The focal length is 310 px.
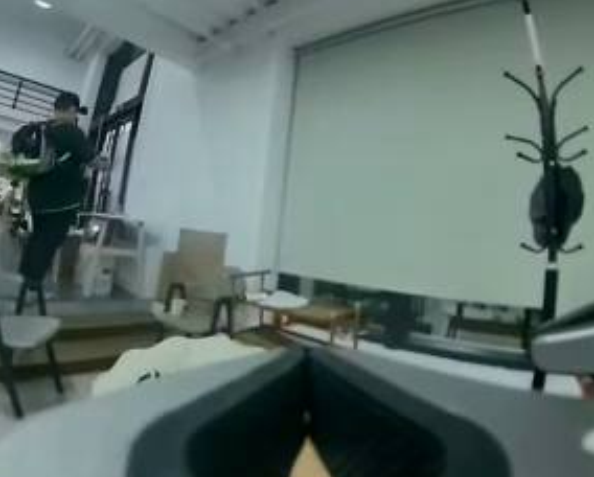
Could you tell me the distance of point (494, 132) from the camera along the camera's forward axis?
1462 millimetres

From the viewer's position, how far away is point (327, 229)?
2099 millimetres

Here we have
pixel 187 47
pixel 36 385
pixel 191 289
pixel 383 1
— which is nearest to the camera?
pixel 36 385

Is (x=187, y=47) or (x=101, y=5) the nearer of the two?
(x=101, y=5)

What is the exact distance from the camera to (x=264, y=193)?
2209 mm

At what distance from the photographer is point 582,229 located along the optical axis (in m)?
1.21

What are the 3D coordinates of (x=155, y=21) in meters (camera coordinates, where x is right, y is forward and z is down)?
(-1.286, 2.266, -1.897)

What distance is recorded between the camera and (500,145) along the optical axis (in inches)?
56.92

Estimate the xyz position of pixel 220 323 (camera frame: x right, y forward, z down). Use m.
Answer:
(-0.477, 1.976, 0.543)

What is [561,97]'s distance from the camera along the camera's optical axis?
1231 millimetres

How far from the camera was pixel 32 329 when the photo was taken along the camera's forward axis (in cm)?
124.6

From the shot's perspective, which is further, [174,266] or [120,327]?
[174,266]

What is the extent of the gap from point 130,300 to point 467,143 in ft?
9.52

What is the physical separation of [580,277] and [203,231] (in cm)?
252.6

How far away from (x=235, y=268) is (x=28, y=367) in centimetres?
147.8

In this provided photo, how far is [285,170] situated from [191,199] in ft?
3.16

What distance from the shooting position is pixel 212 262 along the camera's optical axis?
2.46 meters

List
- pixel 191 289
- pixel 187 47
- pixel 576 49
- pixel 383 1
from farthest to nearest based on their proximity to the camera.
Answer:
1. pixel 187 47
2. pixel 191 289
3. pixel 383 1
4. pixel 576 49

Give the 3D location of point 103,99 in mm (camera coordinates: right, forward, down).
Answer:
(-3475, 4729, -2372)

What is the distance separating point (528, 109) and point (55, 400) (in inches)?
114.27

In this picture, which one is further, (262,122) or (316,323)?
(262,122)

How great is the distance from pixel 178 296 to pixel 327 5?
225.0cm

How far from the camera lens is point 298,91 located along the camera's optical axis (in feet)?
7.51
